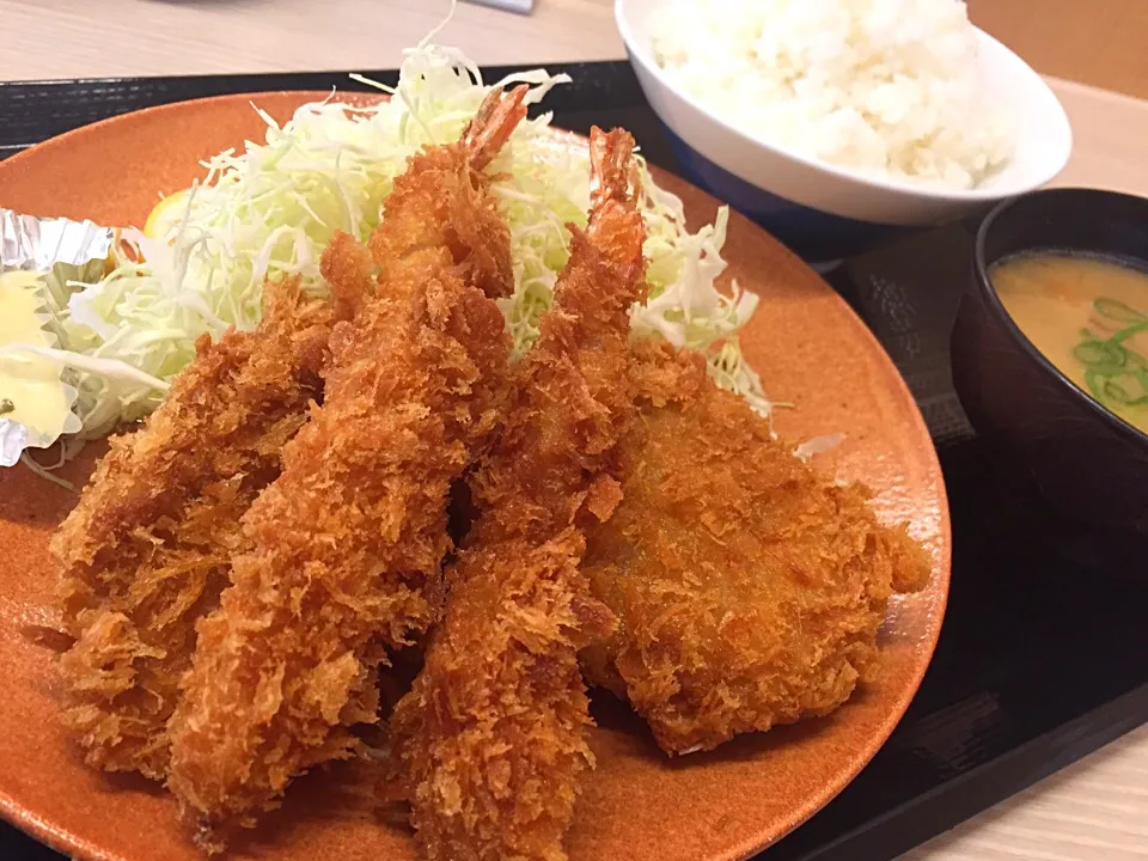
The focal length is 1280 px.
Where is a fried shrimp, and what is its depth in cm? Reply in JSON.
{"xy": [354, 493], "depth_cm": 24.9}
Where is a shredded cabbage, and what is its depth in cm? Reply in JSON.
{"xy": [353, 193], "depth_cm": 32.3}
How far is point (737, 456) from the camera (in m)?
0.288
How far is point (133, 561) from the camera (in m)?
0.253
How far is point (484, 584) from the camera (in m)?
0.256
